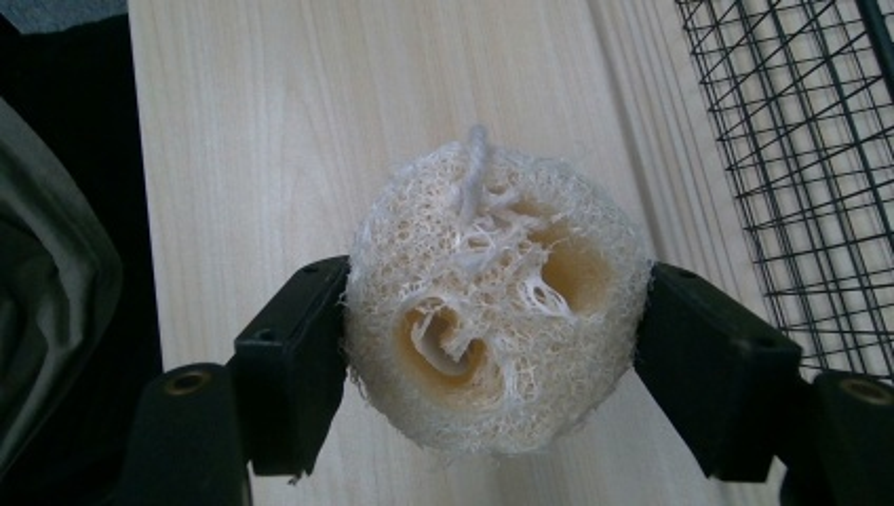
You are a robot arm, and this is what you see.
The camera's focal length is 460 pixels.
From the viewpoint of this photo, the loofah is seven centimetres away.
In reality, the loofah is five centimetres wide.
